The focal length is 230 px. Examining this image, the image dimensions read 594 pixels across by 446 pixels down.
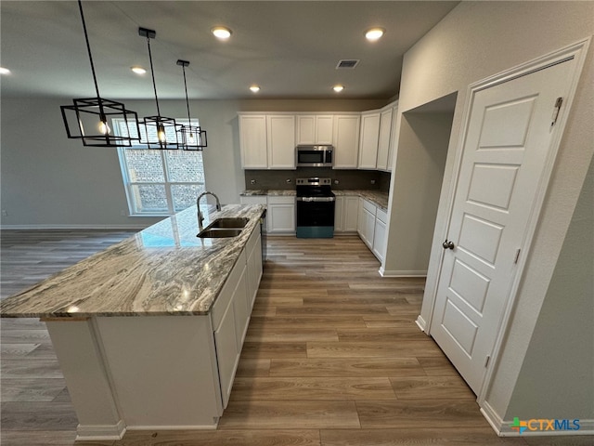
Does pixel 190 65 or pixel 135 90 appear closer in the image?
pixel 190 65

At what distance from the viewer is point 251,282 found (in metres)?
2.32

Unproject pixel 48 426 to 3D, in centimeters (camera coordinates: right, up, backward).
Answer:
(-155, -127, -142)

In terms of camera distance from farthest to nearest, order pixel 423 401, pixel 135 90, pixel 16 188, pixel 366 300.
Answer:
pixel 16 188 → pixel 135 90 → pixel 366 300 → pixel 423 401

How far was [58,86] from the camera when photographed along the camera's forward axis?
3.72m

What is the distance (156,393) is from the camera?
1.32 meters

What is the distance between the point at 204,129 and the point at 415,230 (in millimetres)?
4431

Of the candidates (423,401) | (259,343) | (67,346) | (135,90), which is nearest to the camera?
(67,346)

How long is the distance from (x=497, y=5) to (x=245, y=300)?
2689 millimetres

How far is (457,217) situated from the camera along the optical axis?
174cm

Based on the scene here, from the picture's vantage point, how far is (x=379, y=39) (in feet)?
7.11

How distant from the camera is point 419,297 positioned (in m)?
2.69

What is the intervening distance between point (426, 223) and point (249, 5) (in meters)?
2.89

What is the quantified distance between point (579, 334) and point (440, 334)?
2.96 ft

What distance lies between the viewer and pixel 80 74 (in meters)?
3.17

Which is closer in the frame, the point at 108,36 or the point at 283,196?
the point at 108,36

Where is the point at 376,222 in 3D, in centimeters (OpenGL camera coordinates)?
(129, 1, -367)

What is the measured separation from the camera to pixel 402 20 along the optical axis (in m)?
1.88

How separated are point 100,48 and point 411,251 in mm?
4277

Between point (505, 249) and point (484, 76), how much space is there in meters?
1.10

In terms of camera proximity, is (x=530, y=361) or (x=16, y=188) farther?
(x=16, y=188)

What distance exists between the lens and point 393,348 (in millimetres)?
1989

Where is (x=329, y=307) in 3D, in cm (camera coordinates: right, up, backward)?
(37, -95, -255)
